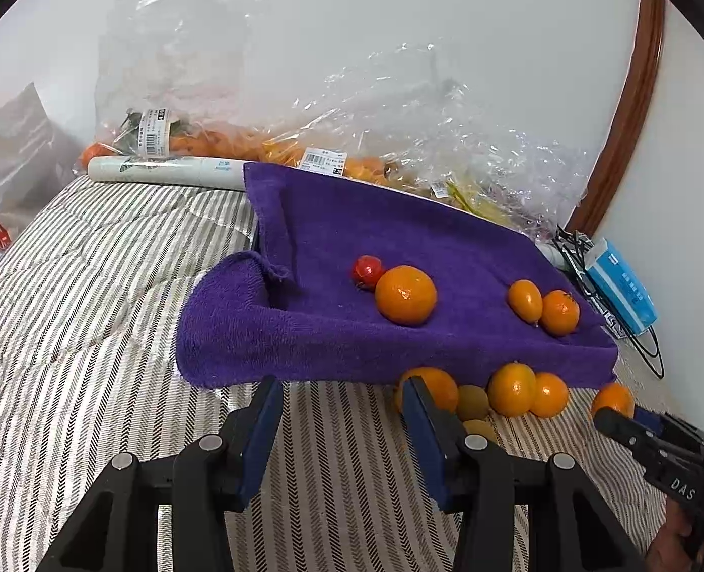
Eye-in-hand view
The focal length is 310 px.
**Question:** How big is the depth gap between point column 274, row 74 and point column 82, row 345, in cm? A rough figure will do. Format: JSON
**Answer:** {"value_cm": 20}

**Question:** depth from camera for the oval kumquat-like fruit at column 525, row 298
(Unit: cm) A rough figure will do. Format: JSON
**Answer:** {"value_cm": 26}

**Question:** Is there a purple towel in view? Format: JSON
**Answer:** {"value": true}

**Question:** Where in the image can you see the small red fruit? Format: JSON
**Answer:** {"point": [366, 270]}

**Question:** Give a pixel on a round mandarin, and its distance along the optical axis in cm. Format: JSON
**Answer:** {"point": [405, 295], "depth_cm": 19}

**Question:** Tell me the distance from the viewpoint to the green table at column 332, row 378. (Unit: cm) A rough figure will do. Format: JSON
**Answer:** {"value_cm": null}

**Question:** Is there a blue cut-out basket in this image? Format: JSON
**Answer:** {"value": false}

